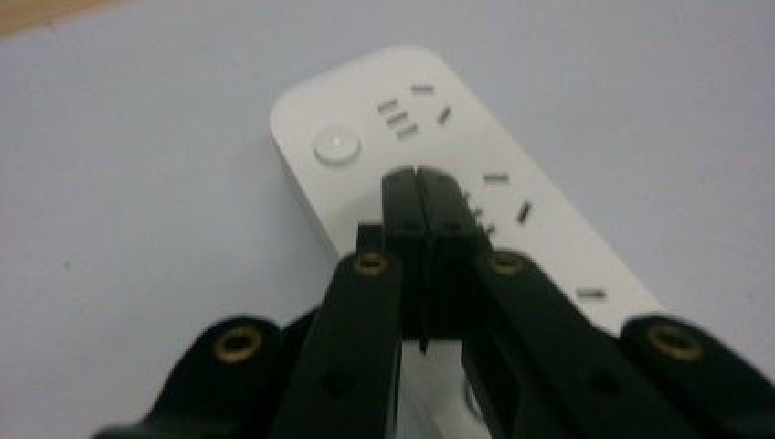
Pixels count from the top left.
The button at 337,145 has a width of 1.5 centimeters.
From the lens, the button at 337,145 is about 12.7 centimeters away.
